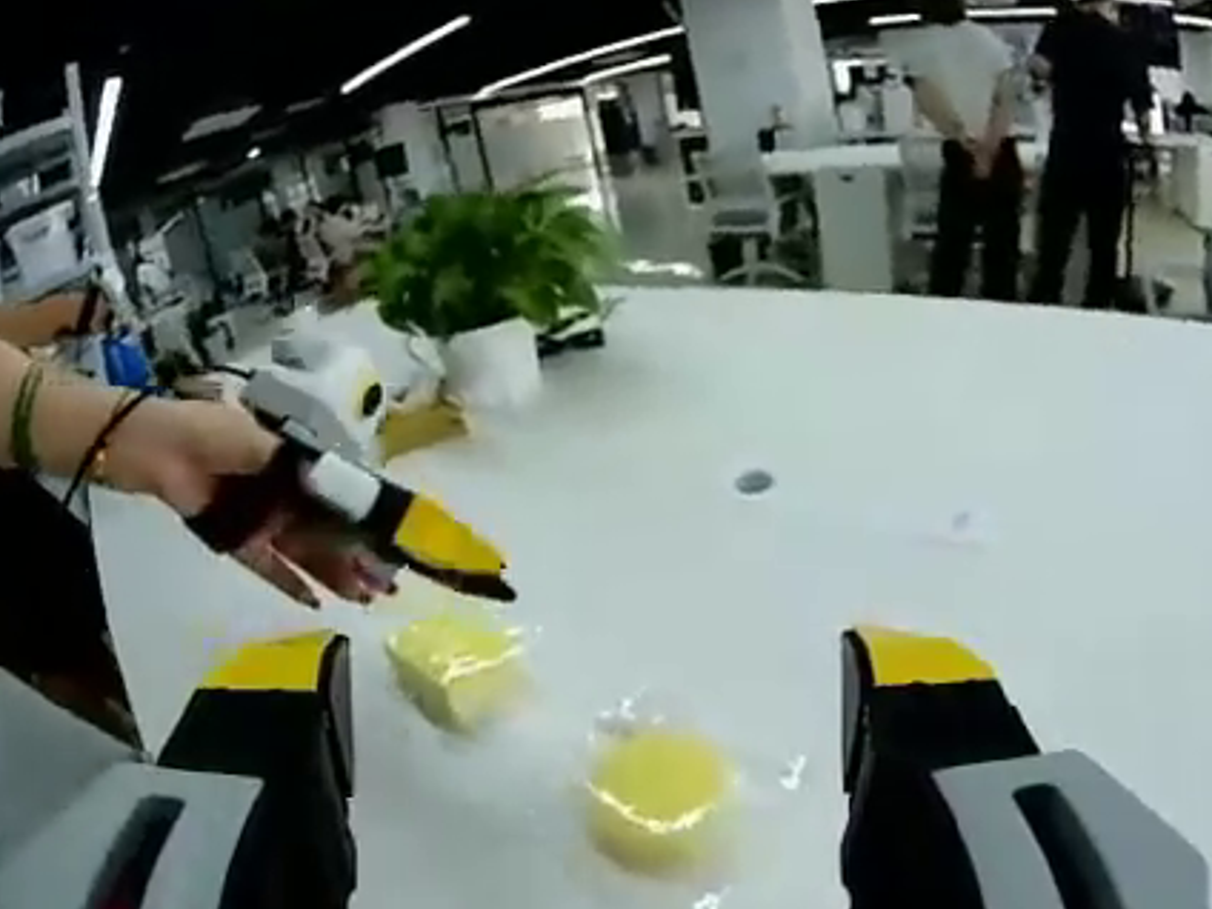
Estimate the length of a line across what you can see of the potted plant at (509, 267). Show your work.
Physical size: about 28.4 cm
Edge pixels: (434, 342), (574, 203)
Size in the image = sqrt((574 - 434)^2 + (342 - 203)^2) = 197 px
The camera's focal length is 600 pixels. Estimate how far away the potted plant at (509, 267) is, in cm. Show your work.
Depth = focal length * physical size / size in the image = 600 * 28.4 / 197 = 86.5 cm
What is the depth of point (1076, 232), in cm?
199.2
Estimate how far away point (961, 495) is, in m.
0.478
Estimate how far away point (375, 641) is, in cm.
47.6
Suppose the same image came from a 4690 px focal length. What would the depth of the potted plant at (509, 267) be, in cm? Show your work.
Depth = focal length * physical size / size in the image = 4690 * 28.4 / 197 = 676.1 cm
